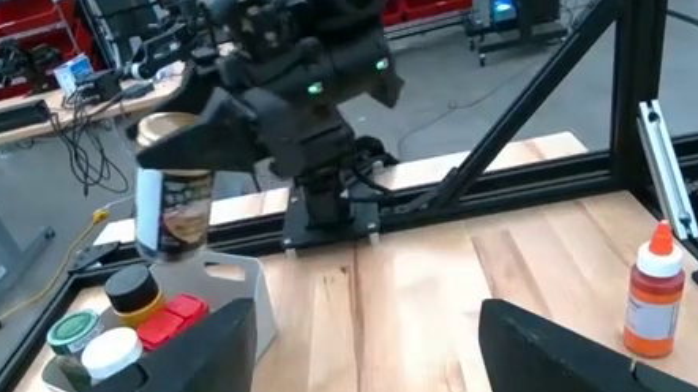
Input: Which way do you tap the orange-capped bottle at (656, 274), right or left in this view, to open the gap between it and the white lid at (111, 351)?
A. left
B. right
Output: B
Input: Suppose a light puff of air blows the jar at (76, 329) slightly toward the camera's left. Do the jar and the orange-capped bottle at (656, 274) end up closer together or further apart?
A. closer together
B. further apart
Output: B
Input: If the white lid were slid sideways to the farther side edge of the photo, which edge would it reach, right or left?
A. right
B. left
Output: A
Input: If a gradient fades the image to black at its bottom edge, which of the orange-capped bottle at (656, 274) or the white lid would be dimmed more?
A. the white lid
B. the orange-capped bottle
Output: A
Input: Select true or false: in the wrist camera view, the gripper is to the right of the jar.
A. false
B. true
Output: B
